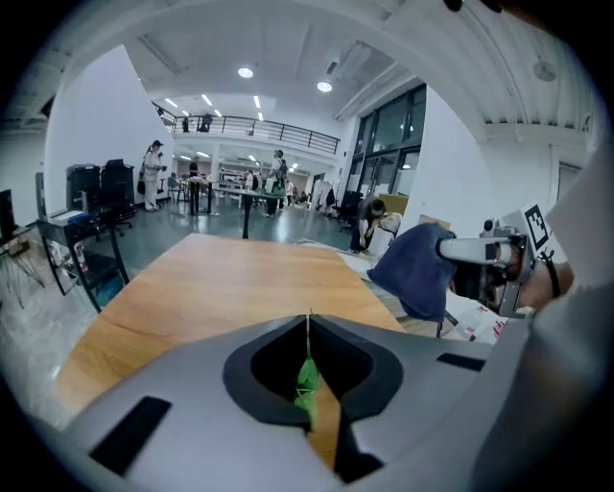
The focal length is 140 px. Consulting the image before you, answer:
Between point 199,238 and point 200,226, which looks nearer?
point 199,238

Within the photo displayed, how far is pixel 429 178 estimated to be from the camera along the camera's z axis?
2124mm

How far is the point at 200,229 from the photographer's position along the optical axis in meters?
2.205

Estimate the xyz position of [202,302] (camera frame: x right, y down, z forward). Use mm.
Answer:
(-348, 189, 401)

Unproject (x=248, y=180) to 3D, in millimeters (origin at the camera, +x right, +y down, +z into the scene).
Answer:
(-715, -790, 1603)

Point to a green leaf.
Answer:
(305, 376)

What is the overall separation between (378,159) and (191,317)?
208.52 inches

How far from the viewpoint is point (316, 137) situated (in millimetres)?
5436

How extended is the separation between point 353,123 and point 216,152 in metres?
5.839

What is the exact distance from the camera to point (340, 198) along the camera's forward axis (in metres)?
5.646

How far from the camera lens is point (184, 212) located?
2801 millimetres

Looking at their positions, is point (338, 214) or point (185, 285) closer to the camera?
point (185, 285)

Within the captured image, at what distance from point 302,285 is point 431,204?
2882mm

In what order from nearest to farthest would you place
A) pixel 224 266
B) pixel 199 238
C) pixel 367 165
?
1. pixel 224 266
2. pixel 199 238
3. pixel 367 165

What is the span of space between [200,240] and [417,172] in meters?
3.606

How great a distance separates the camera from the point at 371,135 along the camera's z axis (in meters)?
4.230

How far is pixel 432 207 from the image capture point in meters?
2.108

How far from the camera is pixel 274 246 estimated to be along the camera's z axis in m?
0.945
